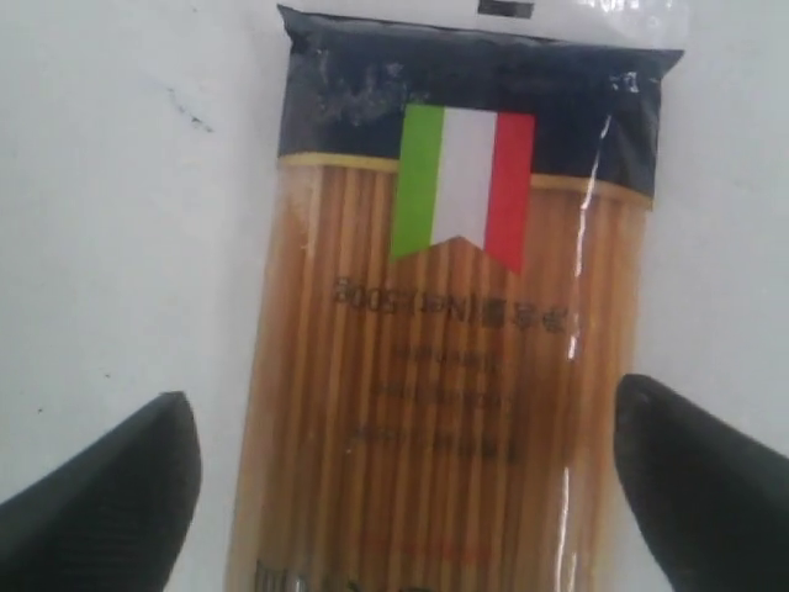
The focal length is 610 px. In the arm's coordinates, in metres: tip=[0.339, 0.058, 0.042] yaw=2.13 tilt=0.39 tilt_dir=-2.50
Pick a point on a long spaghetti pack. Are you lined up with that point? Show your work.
Long spaghetti pack: pixel (456, 370)
Spot straight below the gripper: (400, 429)
Offset right in the picture ≈ 0.012 m
Offset up in the picture ≈ 0.012 m
Picture right, in the arm's axes = (cos(yaw), sin(yaw)) = (cos(2.13), sin(2.13)) = (-0.531, 0.848)
Picture up, in the arm's axes = (-sin(yaw), cos(yaw)) = (-0.848, -0.531)
Move = offset right · picture right + offset up · picture up = 0.012 · (-0.531, 0.848) + 0.012 · (-0.848, -0.531) = (-0.017, 0.004) m
New position = tip + move = (0.339, 0.058) + (-0.017, 0.004) = (0.322, 0.062) m
Distance to move = √((-0.017)² + 0.004²) = 0.017 m
Lined up (within 0.02 m)? 0.017 < 0.02, so yes
